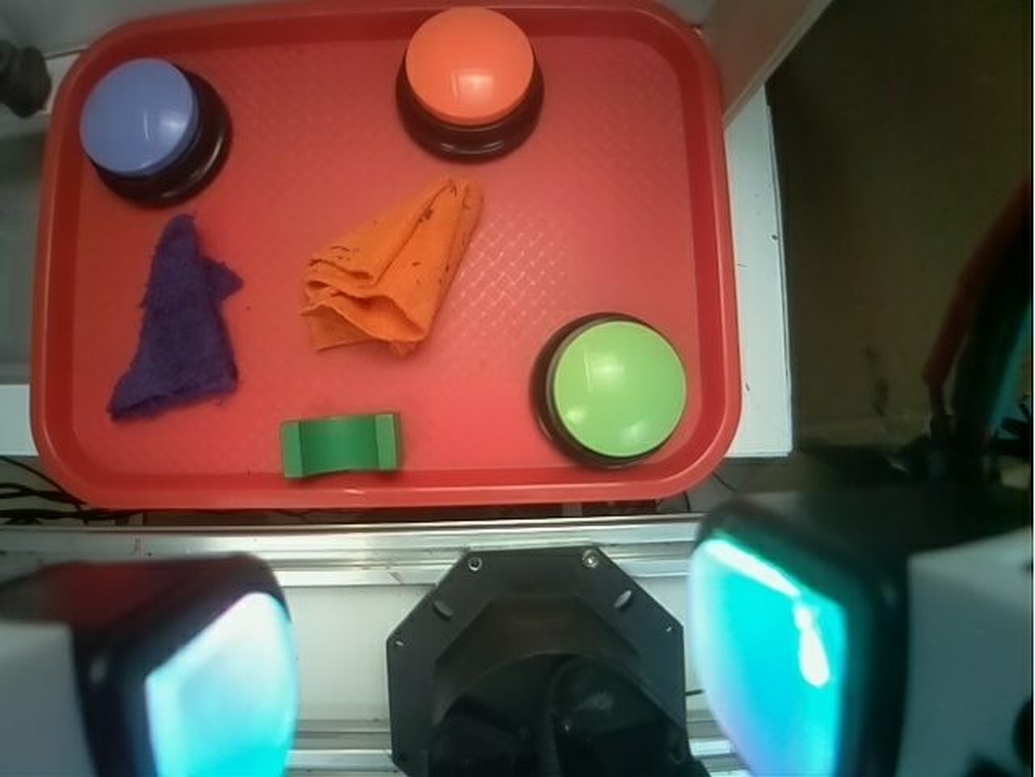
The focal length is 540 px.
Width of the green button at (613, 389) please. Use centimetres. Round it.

Looks like 7cm.

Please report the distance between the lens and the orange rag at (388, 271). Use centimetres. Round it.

26cm.

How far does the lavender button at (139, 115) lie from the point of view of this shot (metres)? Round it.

I'd say 0.29m.

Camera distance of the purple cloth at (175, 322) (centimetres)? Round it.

29cm from the camera.

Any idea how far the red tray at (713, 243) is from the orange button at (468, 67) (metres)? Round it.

About 0.17m.

